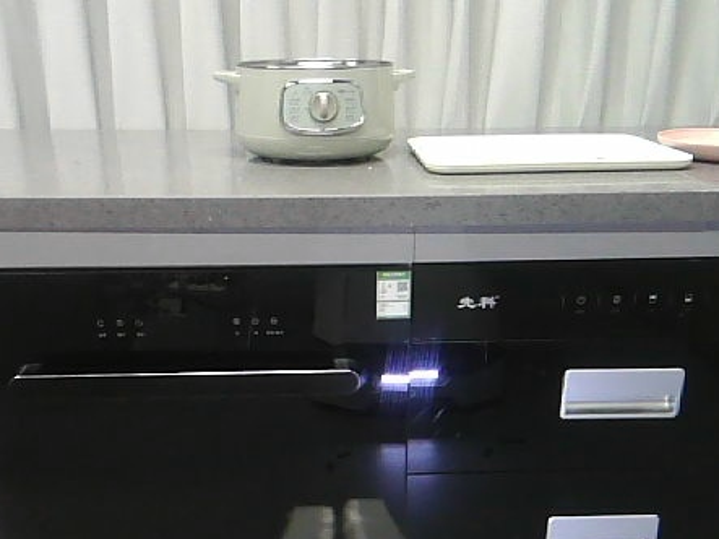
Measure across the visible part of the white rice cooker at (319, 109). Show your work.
Real size: about 23.0 cm
Edges: (236, 109), (393, 109)
Size in pixels = 393 - 236 = 157 px
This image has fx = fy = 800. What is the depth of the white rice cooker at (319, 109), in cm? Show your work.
Depth = focal length * real size / size in pixels = 800 * 23.0 / 157 = 117.2 cm
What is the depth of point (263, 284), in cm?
102.4
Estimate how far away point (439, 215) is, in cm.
94.6
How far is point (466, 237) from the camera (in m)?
0.967
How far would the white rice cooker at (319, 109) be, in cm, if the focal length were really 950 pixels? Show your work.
Depth = focal length * real size / size in pixels = 950 * 23.0 / 157 = 139.2 cm
